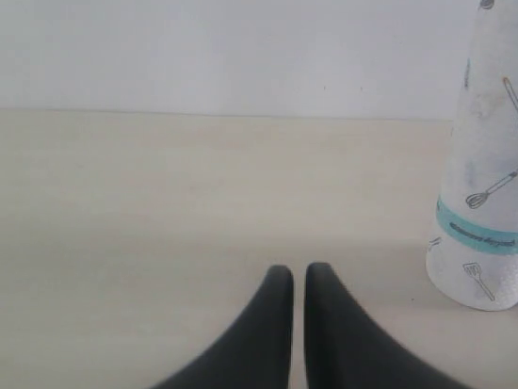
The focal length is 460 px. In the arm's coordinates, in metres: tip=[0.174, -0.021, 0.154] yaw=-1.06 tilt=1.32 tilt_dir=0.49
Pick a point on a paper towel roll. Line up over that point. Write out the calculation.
Paper towel roll: at (508, 160)
Going straight down, the gripper lands: below the picture
Error right in the picture ≈ 0.138 m
Error up in the picture ≈ 0.183 m
Picture right, in the arm's axes = (cos(yaw), sin(yaw)) = (cos(-1.06), sin(-1.06)) = (0.489, -0.872)
Picture up, in the arm's axes = (-sin(yaw), cos(yaw)) = (0.872, 0.489)
Move = error right * picture right + error up * picture up = 0.138 * (0.489, -0.872) + 0.183 * (0.872, 0.489) = (0.227, -0.031) m
New position = tip + move = (0.174, -0.021) + (0.227, -0.031) = (0.401, -0.052) m
Length of the move = sqrt(0.227^2 + (-0.031)^2) = 0.229 m
Lined up before the move (within 0.02 m)? 0.229 >= 0.02, so no
